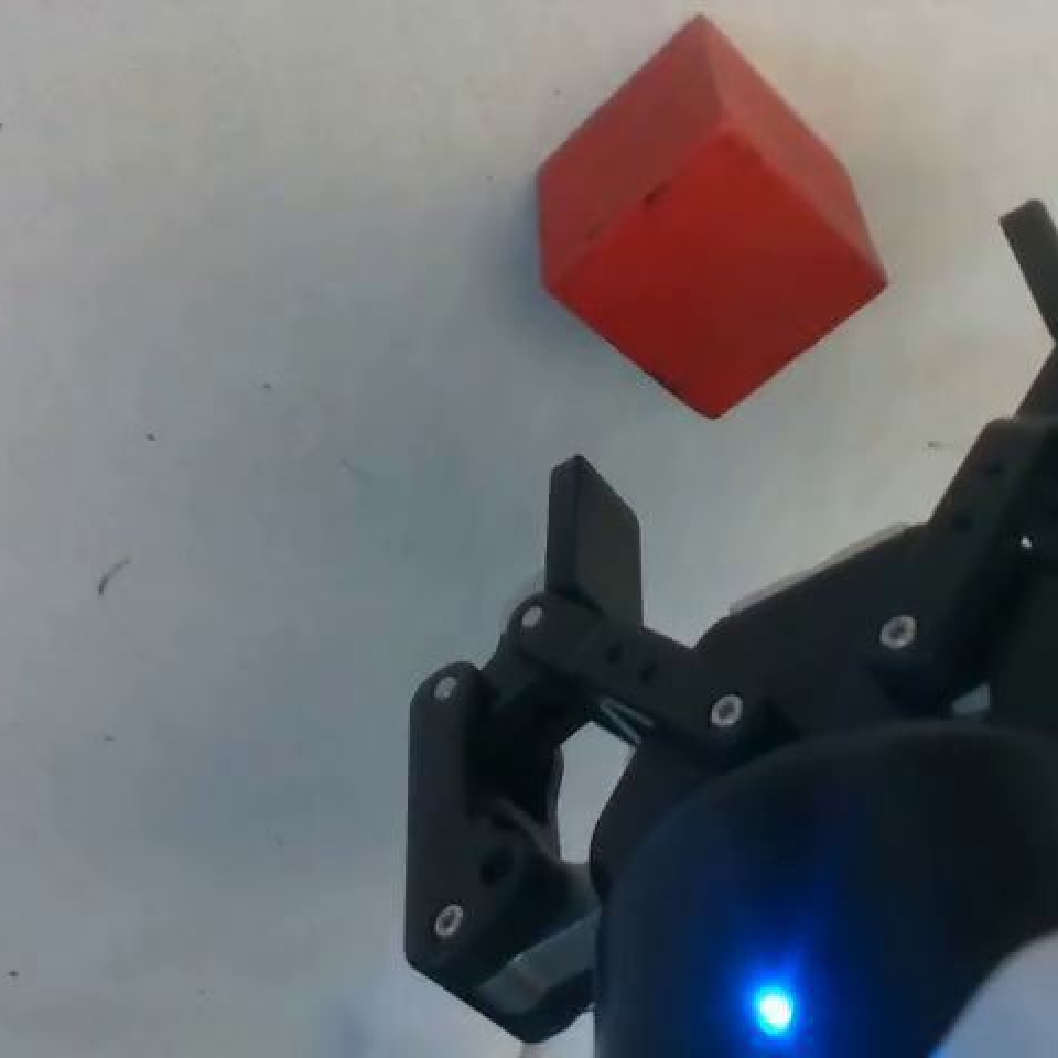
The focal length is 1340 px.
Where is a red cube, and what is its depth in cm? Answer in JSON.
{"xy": [708, 217], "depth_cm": 25.0}
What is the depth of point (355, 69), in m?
0.279
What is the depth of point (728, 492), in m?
0.363
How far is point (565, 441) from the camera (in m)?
0.348
